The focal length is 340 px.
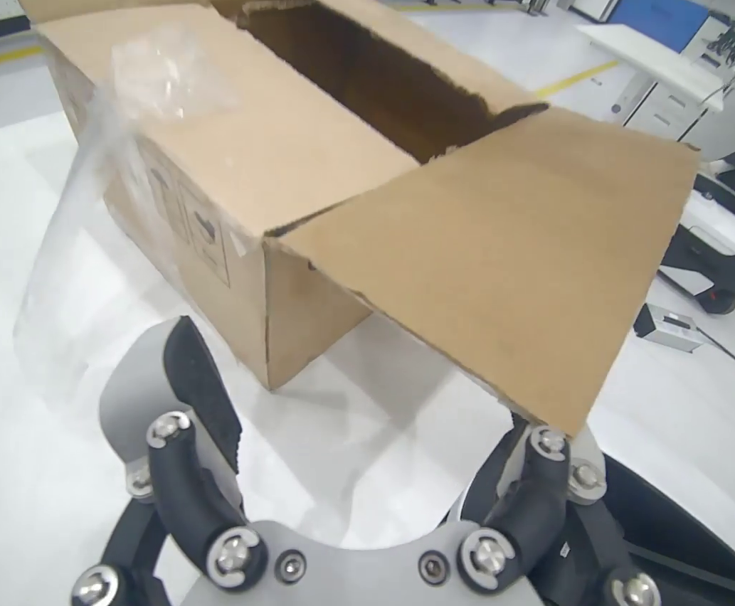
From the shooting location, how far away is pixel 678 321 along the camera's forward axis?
1309 mm

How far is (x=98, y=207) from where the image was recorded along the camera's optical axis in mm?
326

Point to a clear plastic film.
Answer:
(164,77)

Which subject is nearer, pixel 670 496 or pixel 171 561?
pixel 171 561

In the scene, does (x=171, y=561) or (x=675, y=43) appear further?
(x=675, y=43)

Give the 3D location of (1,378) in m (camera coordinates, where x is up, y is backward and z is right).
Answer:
(-0.053, -0.221, -0.260)

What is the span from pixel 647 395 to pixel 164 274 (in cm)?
148.5

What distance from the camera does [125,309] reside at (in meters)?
0.273

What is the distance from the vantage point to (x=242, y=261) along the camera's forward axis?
0.526ft

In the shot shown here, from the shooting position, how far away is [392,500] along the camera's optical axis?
236 mm

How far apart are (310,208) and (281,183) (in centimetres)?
2.0

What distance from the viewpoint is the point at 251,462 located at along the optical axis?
0.752 ft

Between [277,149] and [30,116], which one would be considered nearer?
[277,149]

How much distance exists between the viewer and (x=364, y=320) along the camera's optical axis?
320 mm

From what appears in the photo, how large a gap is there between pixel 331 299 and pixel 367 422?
0.356 feet

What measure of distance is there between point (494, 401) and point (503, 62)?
3589mm

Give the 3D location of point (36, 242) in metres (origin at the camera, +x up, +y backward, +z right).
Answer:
(0.055, -0.290, -0.296)

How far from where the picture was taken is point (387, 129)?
0.422m
